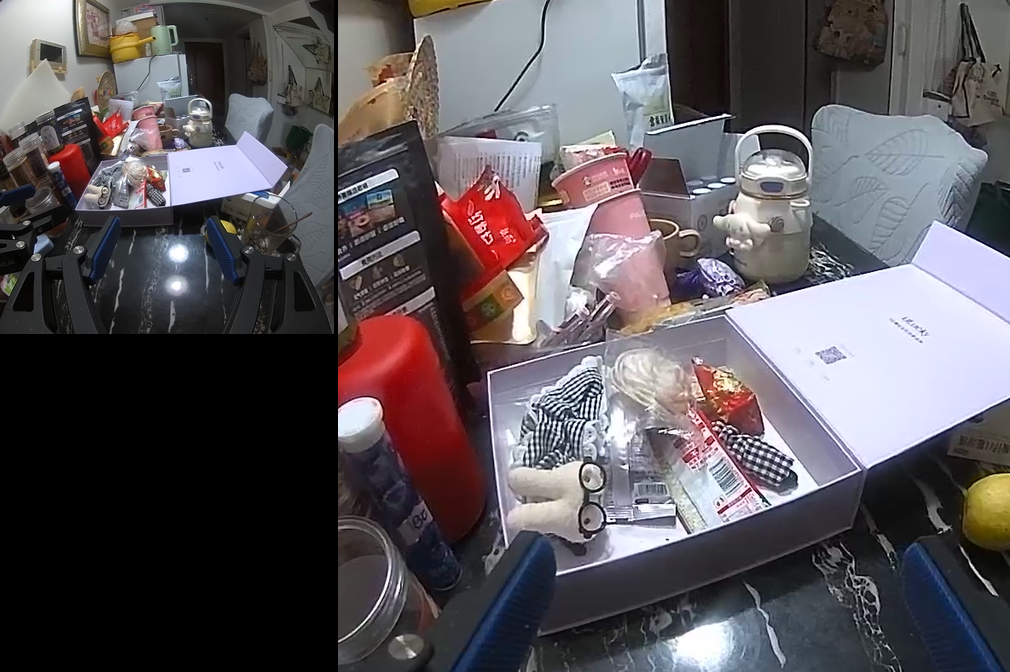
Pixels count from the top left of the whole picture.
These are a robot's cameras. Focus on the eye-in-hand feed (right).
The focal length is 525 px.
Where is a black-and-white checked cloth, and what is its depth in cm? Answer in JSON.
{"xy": [561, 418], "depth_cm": 35.4}
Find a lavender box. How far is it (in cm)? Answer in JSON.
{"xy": [684, 580], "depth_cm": 30.8}
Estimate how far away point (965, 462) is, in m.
0.40
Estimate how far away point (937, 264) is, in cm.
50.6
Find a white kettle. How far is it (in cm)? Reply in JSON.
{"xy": [770, 213], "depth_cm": 58.5}
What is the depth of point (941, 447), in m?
0.42
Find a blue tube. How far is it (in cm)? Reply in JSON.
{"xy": [394, 495], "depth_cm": 25.3}
